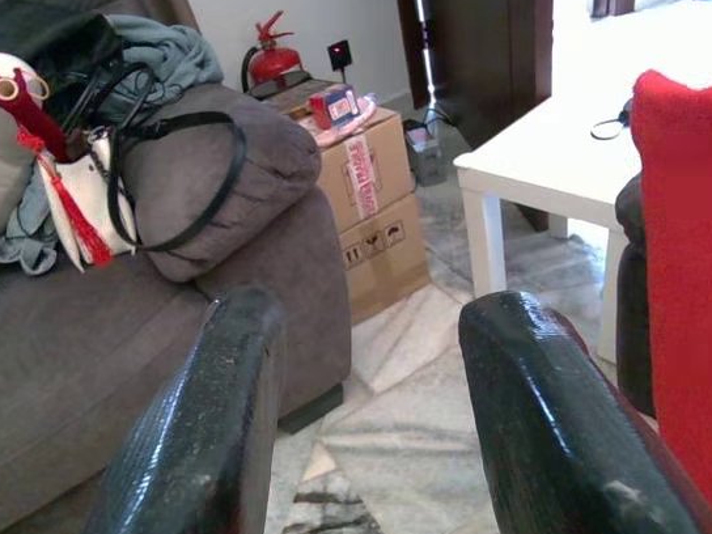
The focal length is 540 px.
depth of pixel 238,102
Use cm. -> 79 cm
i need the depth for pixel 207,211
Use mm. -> 661 mm
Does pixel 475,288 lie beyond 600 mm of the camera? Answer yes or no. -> yes
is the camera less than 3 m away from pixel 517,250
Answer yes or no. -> yes
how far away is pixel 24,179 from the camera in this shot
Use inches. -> 32 in
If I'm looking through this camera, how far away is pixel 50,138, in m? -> 0.64 m
